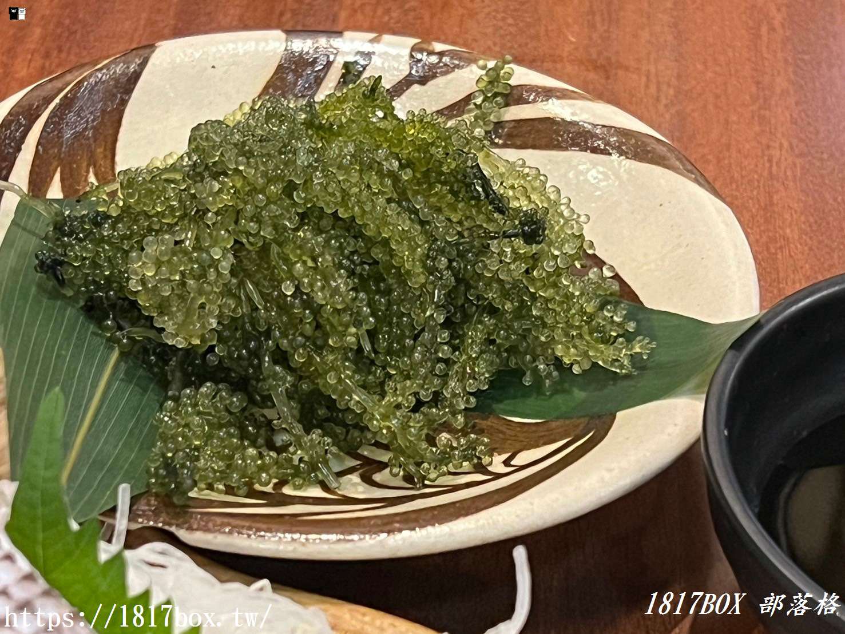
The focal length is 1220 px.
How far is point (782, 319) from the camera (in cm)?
22.9
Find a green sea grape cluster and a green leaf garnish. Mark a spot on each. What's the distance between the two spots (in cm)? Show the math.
Green sea grape cluster: at (337, 284), depth ≈ 24.2 cm
Green leaf garnish: at (625, 391), depth ≈ 26.0 cm
Offset across the image ≈ 6.4 cm
Depth offset = 26.0 - 24.2 = 1.8 cm
Straight-line distance = sqrt(offset across the image^2 + depth offset^2) = sqrt(6.4^2 + 1.8^2) = 6.6 cm
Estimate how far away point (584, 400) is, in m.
0.262
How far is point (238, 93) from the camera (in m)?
0.322
